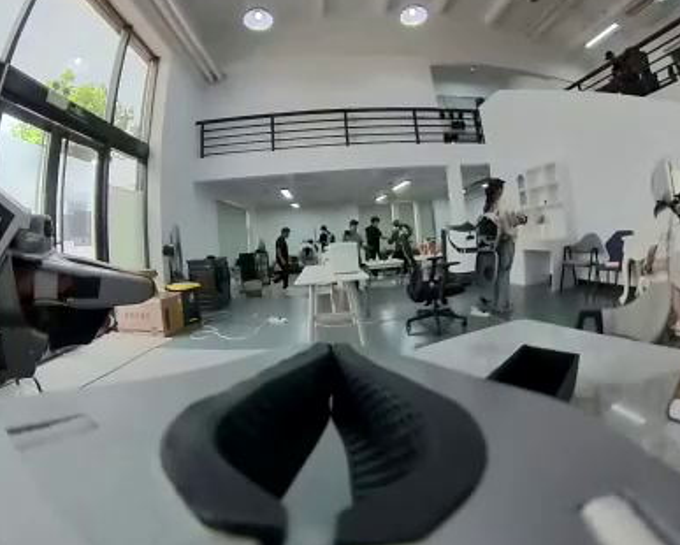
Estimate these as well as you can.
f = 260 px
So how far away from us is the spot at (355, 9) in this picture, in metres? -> 4.193
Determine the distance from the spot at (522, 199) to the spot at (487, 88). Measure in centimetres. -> 425.9
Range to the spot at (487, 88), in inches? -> 227.3
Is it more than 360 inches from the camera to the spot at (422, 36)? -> no
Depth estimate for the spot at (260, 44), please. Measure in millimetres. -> 4366
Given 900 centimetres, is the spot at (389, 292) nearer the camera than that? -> yes
